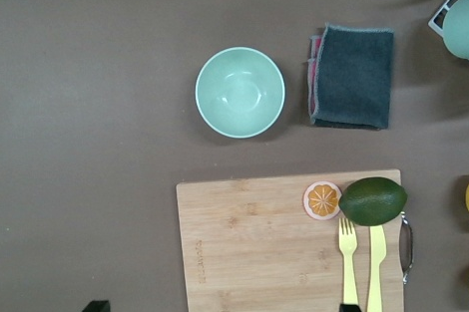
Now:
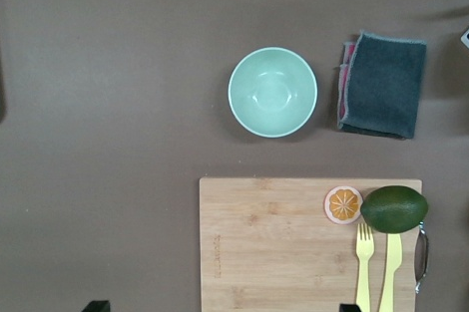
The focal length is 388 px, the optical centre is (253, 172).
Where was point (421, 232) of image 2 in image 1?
[404, 222]
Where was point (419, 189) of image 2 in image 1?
[398, 179]
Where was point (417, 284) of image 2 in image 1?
[404, 275]
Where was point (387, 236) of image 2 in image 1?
[369, 229]
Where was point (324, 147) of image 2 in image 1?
[299, 143]
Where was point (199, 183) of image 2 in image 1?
[176, 190]
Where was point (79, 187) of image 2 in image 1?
[57, 202]
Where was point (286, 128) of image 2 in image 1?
[258, 127]
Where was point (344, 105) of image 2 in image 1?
[314, 99]
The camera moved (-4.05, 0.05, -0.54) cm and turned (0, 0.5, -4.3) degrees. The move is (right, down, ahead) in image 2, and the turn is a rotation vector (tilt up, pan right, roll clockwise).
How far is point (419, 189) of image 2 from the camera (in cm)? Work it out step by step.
Match in image 1: (398, 179)
Lens distortion: small
Corrected for the turn = (398, 179) rotated by (0, -0.5, 4.3) degrees = (393, 190)
Disparity in x = 393 - 419 = -26 px
Pixels from centre = 393 - 253 = 140 px
Depth = (focal length · move right - pixels from centre · move ahead) / disparity = (388 · (-4.05) - 140 · (-0.54)) / (-26) = (-1571.4 - (-75.6)) / (-26) = -1495.8 / (-26) = 57.5 cm
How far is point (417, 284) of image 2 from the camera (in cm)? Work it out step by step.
Match in image 1: (404, 275)
Lens distortion: small
Corrected for the turn = (404, 275) rotated by (0, -0.5, 4.3) degrees = (392, 286)
Disparity in x = 392 - 417 = -25 px
Pixels from centre = 392 - 253 = 139 px
Depth = (focal length · move right - pixels from centre · move ahead) / disparity = (388 · (-4.05) - 139 · (-0.54)) / (-25) = (-1571.4 - (-75.06)) / (-25) = -1496.34 / (-25) = 59.9 cm
